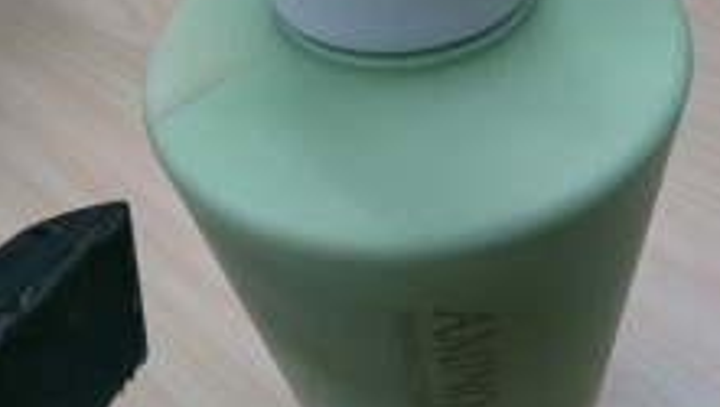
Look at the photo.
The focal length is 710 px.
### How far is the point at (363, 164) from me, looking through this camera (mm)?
86 mm

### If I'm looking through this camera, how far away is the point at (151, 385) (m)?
0.274 m

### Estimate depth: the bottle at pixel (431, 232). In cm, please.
8.2 cm

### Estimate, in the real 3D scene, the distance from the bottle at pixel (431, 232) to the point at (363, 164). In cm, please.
1.2 cm

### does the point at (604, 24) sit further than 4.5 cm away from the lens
yep

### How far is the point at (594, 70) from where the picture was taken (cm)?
8.9 cm

